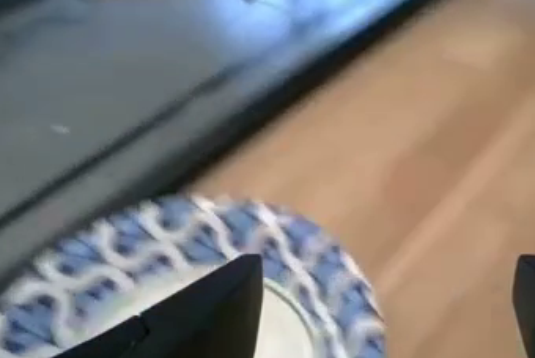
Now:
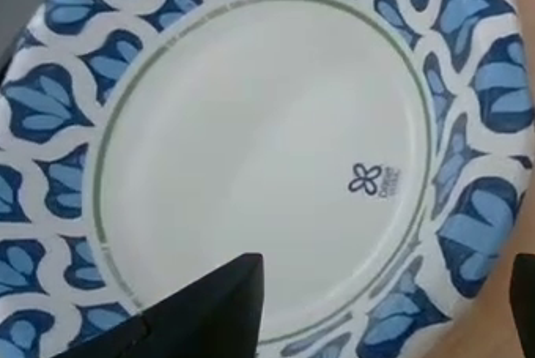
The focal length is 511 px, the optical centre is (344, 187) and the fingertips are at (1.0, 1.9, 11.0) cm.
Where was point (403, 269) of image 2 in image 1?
out of view
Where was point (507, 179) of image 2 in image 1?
out of view
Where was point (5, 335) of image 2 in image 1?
out of view
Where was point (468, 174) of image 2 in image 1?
out of view
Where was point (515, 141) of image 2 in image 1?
out of view
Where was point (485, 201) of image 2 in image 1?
out of view
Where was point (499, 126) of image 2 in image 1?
out of view
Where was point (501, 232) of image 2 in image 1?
out of view
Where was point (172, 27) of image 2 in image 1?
[146, 284]
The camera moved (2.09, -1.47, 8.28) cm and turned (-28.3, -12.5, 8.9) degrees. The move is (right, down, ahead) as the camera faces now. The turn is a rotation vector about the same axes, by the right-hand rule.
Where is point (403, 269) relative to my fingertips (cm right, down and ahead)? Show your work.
In image 1: out of view, so can't triangulate
Depth ≈ 12.6 cm
Right of the camera = (x - centre x) * depth / focal length = (403 - 344) * 12.6 / 511 = 1.5 cm
Down from the camera = (y - centre y) * depth / focal length = (269 - 187) * 12.6 / 511 = 2.0 cm
From the fingertips = (right, down, depth) - fingertips = (1.5, 2.0, 12.6) - (1.0, 1.9, 11.0) = (0.5, 0.1, 1.6) cm
Between the fingers? no
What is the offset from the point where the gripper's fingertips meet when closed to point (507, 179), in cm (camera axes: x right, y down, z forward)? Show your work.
In image 1: out of view, so can't triangulate
Depth ≈ 11.5 cm
Right of the camera = (x - centre x) * depth / focal length = (507 - 344) * 11.5 / 511 = 3.7 cm
Down from the camera = (y - centre y) * depth / focal length = (179 - 187) * 11.5 / 511 = -0.2 cm
From the fingertips = (right, down, depth) - fingertips = (3.7, -0.2, 11.5) - (1.0, 1.9, 11.0) = (2.7, -2.1, 0.5) cm
Between the fingers? maybe
